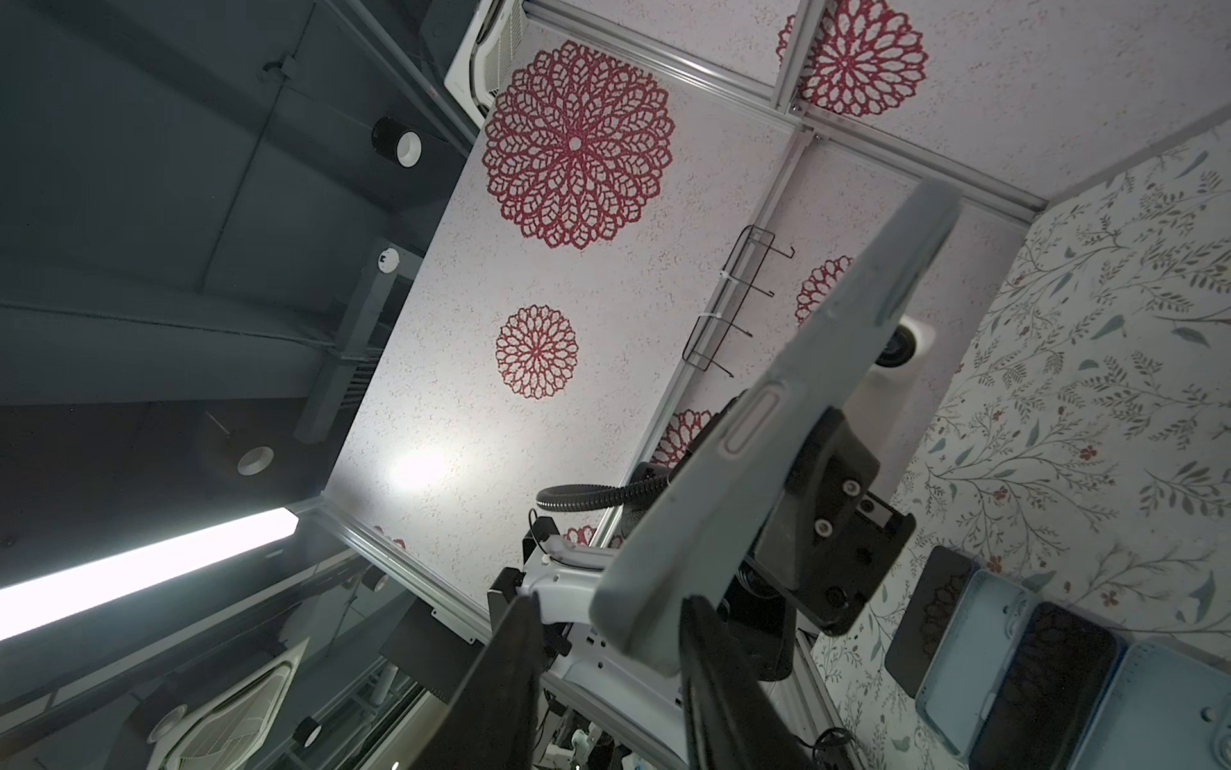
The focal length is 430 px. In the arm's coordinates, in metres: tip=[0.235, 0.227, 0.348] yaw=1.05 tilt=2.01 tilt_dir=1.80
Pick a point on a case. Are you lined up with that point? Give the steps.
Case: at (766, 460)
Spot straight below the gripper: (617, 627)
Offset right in the picture ≈ 0.045 m
Offset up in the picture ≈ -0.010 m (measured in the arm's xy plane; from this camera angle, the point appears above the landing spot)
Picture right, in the arm's axes = (cos(yaw), sin(yaw)) = (cos(1.05), sin(1.05)) = (0.498, 0.867)
Picture up, in the arm's axes = (-sin(yaw), cos(yaw)) = (-0.867, 0.498)
Move = offset right × picture right + offset up × picture up = 0.045 × (0.498, 0.867) + (-0.010) × (-0.867, 0.498) = (0.031, 0.034) m
Goal = tip + move = (0.235, 0.227) + (0.031, 0.034) = (0.266, 0.261) m
Distance to move = √(0.031² + 0.034²) = 0.046 m
Lined up (within 0.02 m)? 0.046 ≥ 0.02, so no
